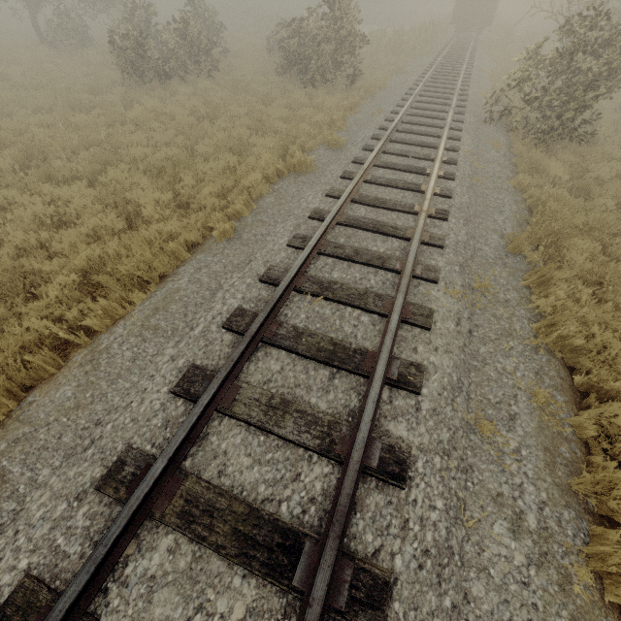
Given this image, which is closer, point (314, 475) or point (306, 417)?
point (314, 475)

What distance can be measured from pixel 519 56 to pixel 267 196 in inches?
394

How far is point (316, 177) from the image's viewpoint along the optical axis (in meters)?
7.59

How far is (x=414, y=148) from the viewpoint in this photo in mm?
8680

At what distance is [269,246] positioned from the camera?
17.4 feet

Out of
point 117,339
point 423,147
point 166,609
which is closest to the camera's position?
point 166,609

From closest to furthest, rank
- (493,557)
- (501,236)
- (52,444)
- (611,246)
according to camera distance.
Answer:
(493,557)
(52,444)
(501,236)
(611,246)

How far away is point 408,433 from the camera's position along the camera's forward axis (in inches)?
122

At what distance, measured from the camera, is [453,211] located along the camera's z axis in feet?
20.6

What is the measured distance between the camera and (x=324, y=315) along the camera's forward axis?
13.7 feet

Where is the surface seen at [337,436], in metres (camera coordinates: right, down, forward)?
(0.26, 1.22, 3.01)

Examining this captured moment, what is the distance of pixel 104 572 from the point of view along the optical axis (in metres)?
2.26

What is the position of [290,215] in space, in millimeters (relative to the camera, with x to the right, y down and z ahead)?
(-391, -1861, 6109)

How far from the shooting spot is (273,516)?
8.34 feet

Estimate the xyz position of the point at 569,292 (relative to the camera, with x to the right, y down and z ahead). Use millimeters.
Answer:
(4428, -307, 5316)

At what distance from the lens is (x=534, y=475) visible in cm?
301

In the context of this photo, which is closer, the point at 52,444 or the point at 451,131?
the point at 52,444

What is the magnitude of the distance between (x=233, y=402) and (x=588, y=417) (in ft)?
13.0

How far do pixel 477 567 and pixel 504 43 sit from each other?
113ft

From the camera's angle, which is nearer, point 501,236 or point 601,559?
point 601,559

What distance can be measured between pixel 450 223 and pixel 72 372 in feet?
21.1

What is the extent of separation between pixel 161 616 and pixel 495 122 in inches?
594

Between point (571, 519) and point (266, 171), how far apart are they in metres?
7.74
